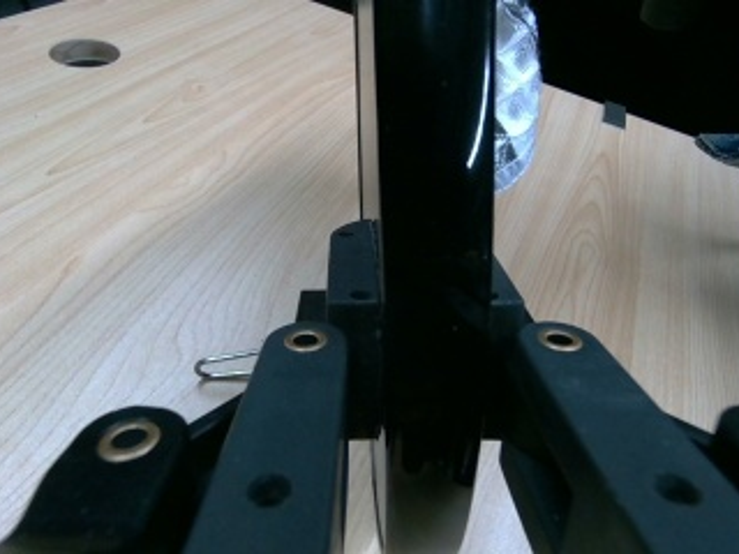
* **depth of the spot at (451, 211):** 2.7 inches
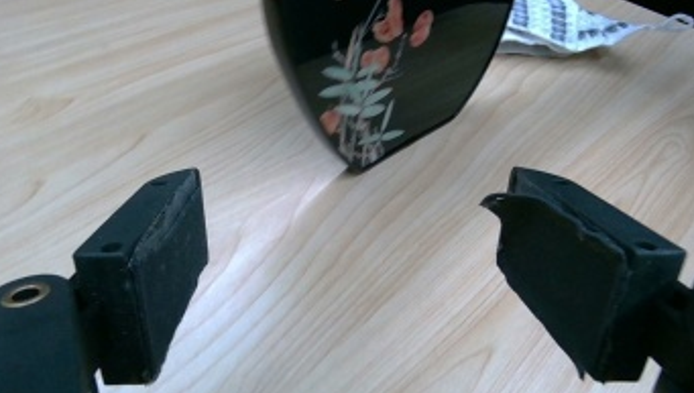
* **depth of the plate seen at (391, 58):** 9.4 inches
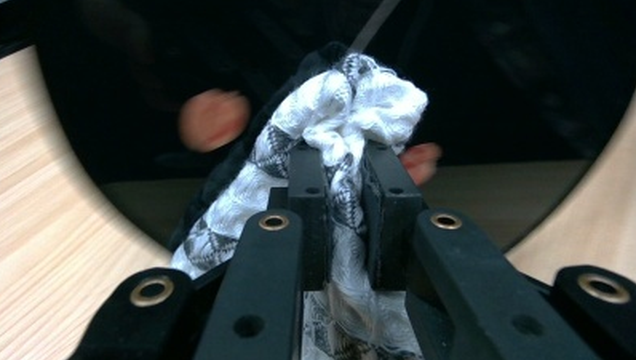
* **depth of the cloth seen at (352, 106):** 4.2 inches
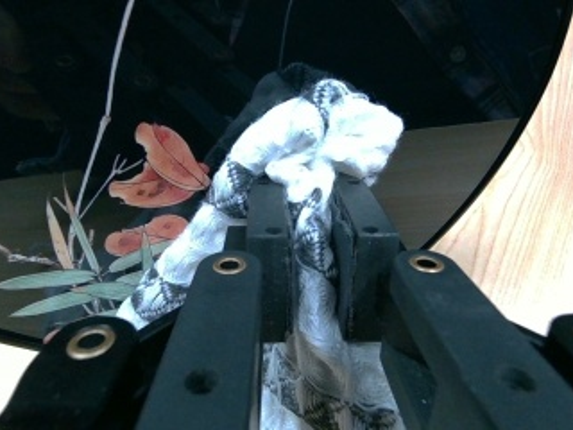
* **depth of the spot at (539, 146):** 8.3 inches
